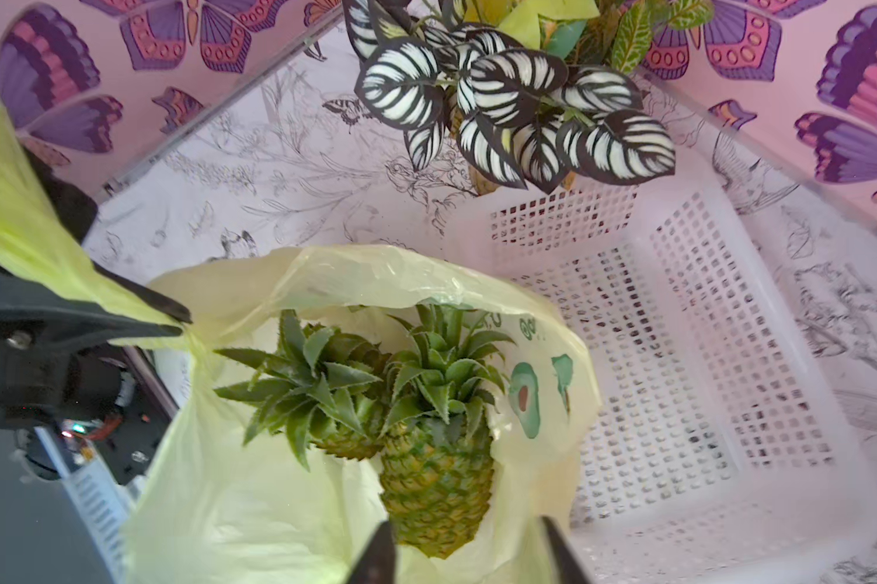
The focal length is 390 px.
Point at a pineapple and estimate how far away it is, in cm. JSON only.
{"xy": [315, 390], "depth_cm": 25.0}
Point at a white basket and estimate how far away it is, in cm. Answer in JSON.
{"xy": [727, 495], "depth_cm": 38.7}
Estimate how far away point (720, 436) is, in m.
0.407
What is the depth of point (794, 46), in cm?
43.6
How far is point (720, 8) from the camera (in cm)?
46.3
